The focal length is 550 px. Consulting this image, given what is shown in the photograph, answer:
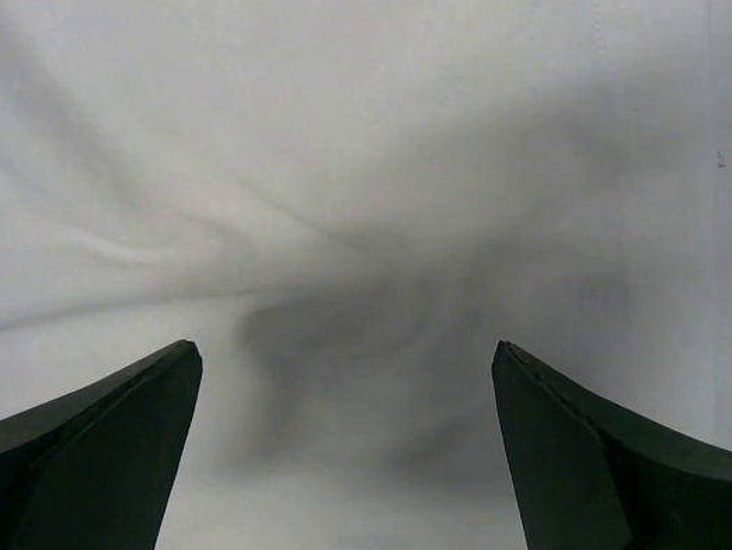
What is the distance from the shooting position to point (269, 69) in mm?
148

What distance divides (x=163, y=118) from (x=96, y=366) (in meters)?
0.087

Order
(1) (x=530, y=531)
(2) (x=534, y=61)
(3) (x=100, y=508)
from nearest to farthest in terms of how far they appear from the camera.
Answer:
(3) (x=100, y=508) < (1) (x=530, y=531) < (2) (x=534, y=61)

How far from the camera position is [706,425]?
0.560ft

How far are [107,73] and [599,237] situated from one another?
0.144 m

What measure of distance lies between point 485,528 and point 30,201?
184 millimetres

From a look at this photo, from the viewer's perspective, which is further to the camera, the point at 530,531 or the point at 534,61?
the point at 534,61

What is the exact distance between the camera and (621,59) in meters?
0.140

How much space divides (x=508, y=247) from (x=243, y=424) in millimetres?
105

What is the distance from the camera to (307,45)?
0.478 ft

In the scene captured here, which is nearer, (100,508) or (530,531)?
(100,508)

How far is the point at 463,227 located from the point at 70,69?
118 millimetres

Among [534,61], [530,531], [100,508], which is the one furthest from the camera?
[534,61]

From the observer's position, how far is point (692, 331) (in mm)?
161

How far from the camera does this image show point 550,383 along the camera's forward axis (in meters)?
0.109

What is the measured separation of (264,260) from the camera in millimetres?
166

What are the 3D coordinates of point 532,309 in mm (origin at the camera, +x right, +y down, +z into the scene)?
(50, 10, 163)

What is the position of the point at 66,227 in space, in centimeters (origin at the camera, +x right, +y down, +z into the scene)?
(-9.1, -1.4, 16.8)

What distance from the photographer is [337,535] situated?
0.198 metres

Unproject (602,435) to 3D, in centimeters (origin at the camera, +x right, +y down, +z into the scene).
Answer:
(3.7, 2.5, 8.4)

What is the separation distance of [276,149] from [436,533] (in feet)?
0.470

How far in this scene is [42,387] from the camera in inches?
7.39

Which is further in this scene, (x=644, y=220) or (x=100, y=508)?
(x=644, y=220)
